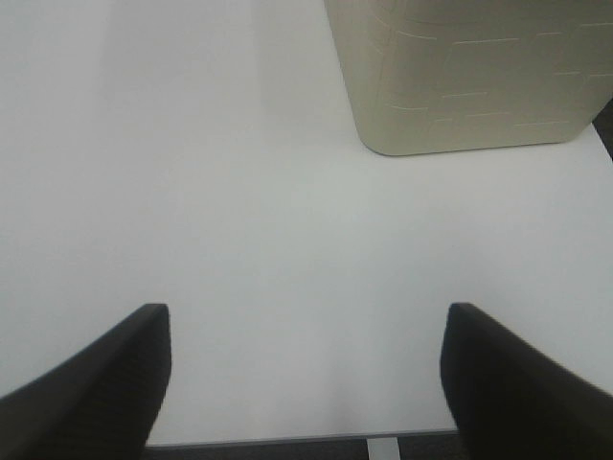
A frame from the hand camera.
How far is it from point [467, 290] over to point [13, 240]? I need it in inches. Somewhere around 13.3 inches.
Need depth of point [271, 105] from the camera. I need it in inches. It's about 17.5 inches away.
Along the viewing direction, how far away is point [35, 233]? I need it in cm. Somewhere near 36.4 centimeters.
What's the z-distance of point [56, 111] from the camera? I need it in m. Maybe 0.428 meters.
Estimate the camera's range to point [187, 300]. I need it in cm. 34.2 centimeters, roughly.
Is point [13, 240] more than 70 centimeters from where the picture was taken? Nope
